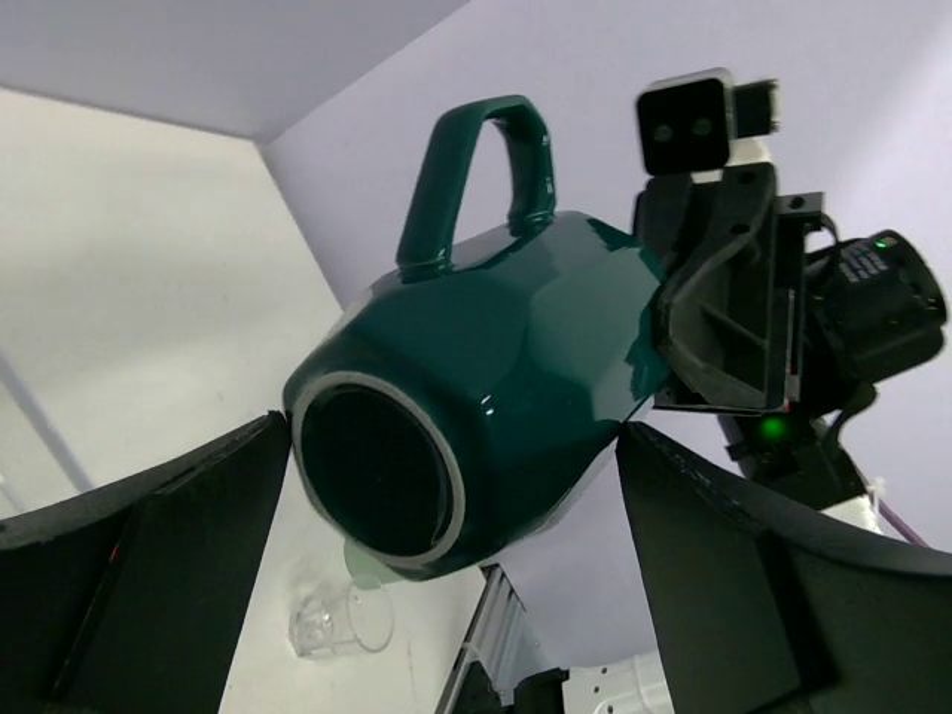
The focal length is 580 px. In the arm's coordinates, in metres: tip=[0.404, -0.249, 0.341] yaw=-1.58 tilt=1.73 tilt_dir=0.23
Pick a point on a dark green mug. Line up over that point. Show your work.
Dark green mug: pixel (464, 393)
Where the gripper would land: left of the picture
Gap right in the picture ≈ -0.023 m, after correcting for the viewing angle (in raw pixels, the point is right of the landing spot)
Gap up in the picture ≈ -0.023 m
Picture right, in the arm's axes = (cos(yaw), sin(yaw)) = (cos(-1.58), sin(-1.58)) = (-0.009, -1.000)
Picture up, in the arm's axes = (-sin(yaw), cos(yaw)) = (1.000, -0.009)
Move = gap right * picture right + gap up * picture up = -0.023 * (-0.009, -1.000) + (-0.023) * (1.000, -0.009) = (-0.023, 0.023) m
Goal = tip + move = (0.404, -0.249) + (-0.023, 0.023) = (0.381, -0.226) m
Length of the move = sqrt((-0.023)^2 + 0.023^2) = 0.033 m
Lined up before moving (within 0.02 m)? 0.033 >= 0.02, so no
